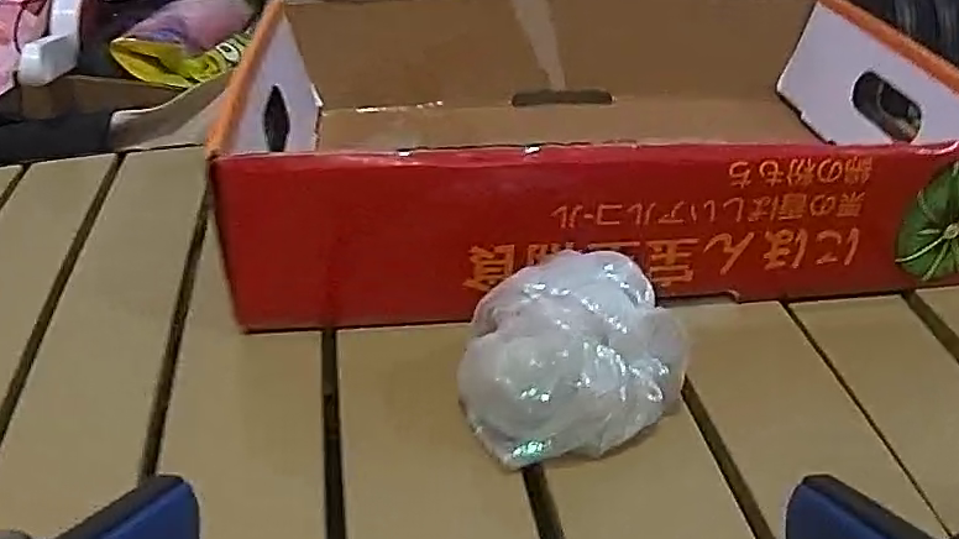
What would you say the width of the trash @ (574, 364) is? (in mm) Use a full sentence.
Measured across, the trash @ (574, 364) comes to 68 millimeters.
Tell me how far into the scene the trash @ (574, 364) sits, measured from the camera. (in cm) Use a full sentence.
Looking through the camera, the trash @ (574, 364) is about 26.1 centimeters away.
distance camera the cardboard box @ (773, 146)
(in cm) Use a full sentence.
Along the camera's viewing axis, the cardboard box @ (773, 146) is 32.6 centimeters out.
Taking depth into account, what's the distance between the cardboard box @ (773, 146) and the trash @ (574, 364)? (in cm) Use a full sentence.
The estimated distance from the trash @ (574, 364) to the cardboard box @ (773, 146) is 12.4 centimeters.
